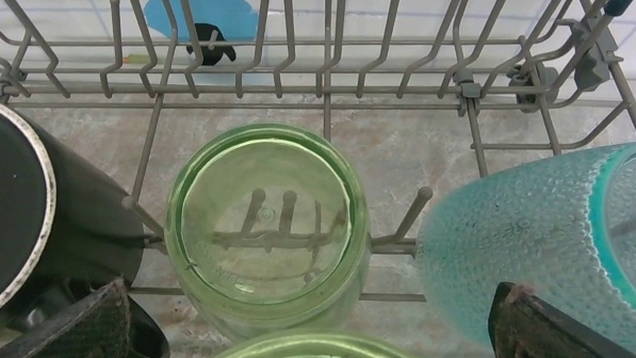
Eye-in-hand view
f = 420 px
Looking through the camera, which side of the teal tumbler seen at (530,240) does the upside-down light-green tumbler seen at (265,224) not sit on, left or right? right
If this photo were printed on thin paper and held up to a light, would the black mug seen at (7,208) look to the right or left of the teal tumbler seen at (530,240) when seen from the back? right
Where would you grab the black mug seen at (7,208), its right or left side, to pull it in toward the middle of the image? right
